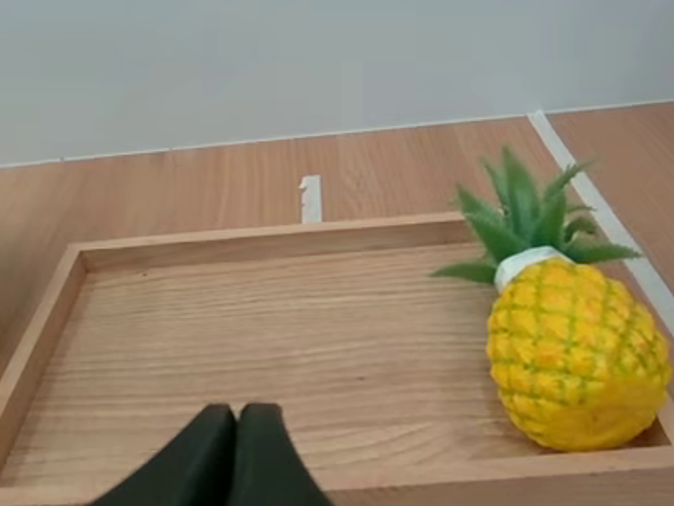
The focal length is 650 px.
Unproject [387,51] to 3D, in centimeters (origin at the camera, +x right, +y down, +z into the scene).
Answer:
(3.4, -13.6, 44.1)

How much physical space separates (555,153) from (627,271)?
125 millimetres

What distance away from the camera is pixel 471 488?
21.7 centimetres

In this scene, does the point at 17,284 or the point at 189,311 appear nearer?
the point at 189,311

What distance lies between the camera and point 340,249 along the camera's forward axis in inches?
13.52

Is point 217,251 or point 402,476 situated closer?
point 402,476

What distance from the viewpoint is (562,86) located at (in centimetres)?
46.5

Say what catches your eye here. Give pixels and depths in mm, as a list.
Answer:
- yellow pineapple [573,348]: 212 mm

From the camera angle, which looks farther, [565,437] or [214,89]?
[214,89]

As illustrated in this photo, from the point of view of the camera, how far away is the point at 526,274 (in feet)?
0.792

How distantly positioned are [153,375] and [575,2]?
13.78 inches

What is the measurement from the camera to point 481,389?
26.5 cm

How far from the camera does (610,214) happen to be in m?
0.371

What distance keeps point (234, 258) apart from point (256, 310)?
0.138 ft

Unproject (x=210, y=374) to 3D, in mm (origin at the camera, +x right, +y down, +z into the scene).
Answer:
(-55, 53, 283)

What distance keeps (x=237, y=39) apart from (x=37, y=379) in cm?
25.5

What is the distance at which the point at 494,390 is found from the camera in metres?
0.264

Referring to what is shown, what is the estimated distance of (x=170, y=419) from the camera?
0.864 feet
